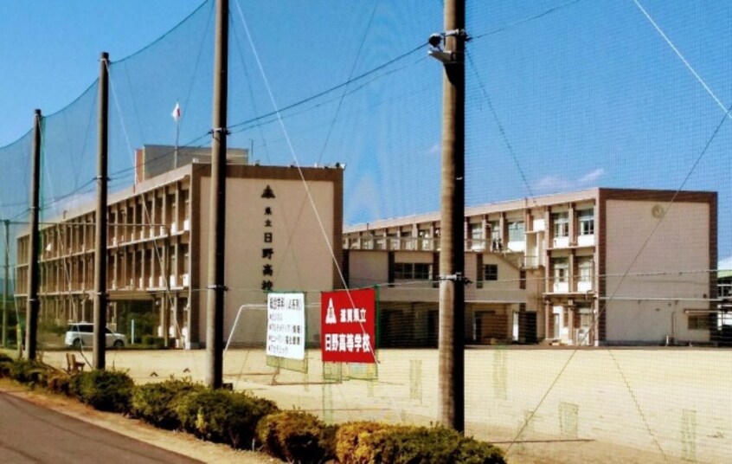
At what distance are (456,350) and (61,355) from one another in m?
26.3

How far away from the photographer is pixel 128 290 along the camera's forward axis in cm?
5634

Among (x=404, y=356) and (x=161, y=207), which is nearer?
(x=404, y=356)

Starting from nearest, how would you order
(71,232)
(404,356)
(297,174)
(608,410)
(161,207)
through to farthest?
(608,410), (404,356), (71,232), (297,174), (161,207)

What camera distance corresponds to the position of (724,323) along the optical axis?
10859mm

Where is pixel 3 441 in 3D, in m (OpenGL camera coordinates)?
(-5.12, -2.96, -14.17)

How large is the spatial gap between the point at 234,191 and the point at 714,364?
3704 centimetres

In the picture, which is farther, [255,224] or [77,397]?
[255,224]

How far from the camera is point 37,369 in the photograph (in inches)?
960

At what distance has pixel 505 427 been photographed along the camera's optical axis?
669 inches

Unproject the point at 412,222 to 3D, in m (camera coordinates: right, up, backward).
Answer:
(0.95, 0.21, -20.69)

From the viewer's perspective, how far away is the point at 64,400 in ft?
69.1

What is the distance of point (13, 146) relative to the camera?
3547cm

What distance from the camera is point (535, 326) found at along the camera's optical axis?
17094mm

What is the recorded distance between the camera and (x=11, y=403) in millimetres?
20453

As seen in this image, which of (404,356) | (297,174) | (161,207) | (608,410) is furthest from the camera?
(161,207)

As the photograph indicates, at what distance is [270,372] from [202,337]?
21.7 meters

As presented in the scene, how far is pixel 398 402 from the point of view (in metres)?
22.5

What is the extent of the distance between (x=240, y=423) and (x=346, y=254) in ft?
134

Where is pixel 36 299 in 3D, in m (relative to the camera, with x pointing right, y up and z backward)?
(-9.39, -1.94, -28.59)

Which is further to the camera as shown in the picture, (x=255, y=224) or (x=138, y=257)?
(x=138, y=257)

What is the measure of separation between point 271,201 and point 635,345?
37.1 meters

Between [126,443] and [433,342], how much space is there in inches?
435
